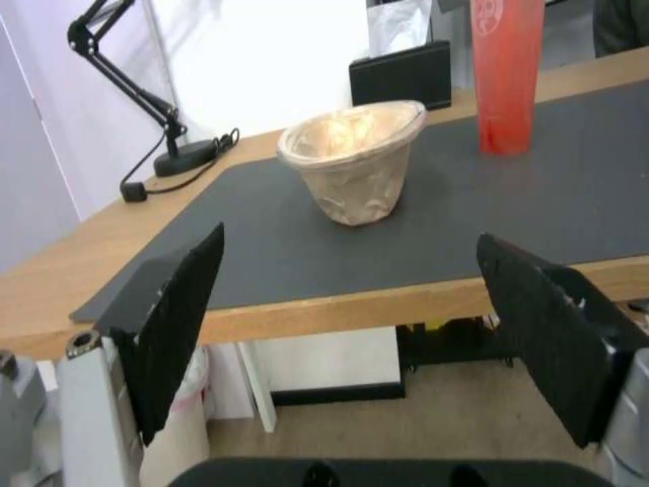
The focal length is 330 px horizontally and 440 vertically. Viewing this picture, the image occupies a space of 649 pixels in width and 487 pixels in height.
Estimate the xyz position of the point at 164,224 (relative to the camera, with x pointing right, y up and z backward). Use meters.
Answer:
(-0.221, 0.022, -0.453)

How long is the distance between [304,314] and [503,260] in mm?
163

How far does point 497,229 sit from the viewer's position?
0.263 meters

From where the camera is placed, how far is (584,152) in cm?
34.0

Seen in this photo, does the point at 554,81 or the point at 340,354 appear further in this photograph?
the point at 340,354

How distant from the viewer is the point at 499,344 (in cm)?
113.9

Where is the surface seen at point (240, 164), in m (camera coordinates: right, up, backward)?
(-0.161, 0.115, -0.628)

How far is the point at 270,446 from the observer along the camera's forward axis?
107.8 centimetres

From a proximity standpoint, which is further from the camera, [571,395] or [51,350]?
[51,350]

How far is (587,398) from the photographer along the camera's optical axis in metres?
0.076

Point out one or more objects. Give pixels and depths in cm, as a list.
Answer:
- bowl (351, 157): 24.5 cm

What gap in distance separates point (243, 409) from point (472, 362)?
0.835 metres

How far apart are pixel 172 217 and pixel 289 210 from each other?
0.630ft

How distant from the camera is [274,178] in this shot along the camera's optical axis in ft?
1.667

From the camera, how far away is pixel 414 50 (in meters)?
0.635

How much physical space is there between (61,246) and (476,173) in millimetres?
567

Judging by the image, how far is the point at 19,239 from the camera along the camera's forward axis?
824mm

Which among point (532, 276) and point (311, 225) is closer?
point (532, 276)
